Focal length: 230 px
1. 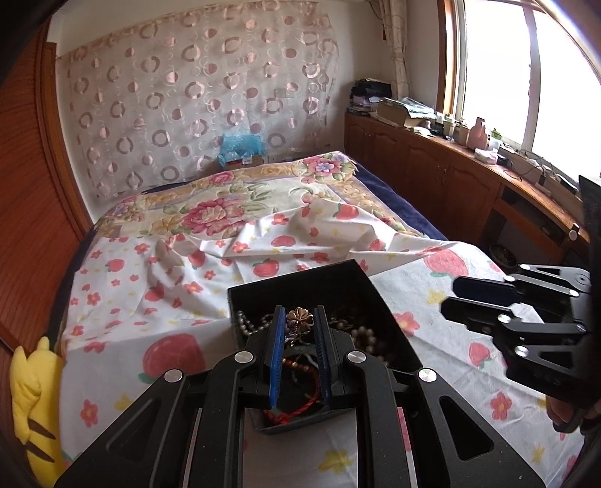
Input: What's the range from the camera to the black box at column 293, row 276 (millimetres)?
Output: 212mm.
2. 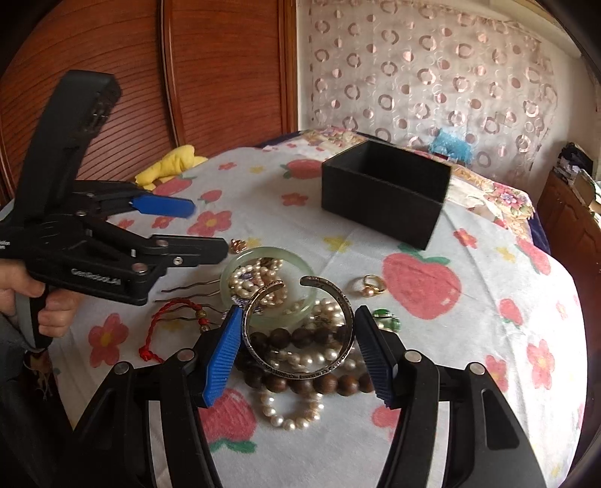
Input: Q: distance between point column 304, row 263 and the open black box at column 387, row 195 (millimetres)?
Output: 99mm.
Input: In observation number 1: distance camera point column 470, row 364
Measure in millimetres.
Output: 182mm.
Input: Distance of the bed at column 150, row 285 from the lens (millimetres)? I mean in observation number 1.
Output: 607mm.
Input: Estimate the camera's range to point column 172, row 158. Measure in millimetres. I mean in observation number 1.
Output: 1537mm.
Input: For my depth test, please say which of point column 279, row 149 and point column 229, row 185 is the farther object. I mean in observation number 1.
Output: Point column 279, row 149.
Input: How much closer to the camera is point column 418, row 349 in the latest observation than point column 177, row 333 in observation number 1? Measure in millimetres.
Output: 84mm.
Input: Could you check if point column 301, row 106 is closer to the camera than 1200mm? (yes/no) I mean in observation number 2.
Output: No.
